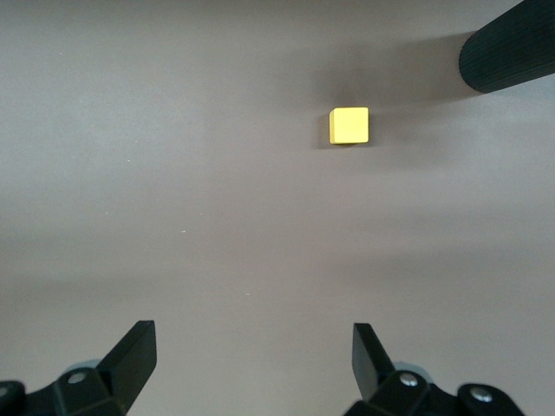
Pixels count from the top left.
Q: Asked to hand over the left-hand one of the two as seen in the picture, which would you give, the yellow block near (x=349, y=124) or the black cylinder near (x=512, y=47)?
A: the yellow block
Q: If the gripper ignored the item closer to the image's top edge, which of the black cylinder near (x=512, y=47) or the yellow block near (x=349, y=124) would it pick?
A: the yellow block
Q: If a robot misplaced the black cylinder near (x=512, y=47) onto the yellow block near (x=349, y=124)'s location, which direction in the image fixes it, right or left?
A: right
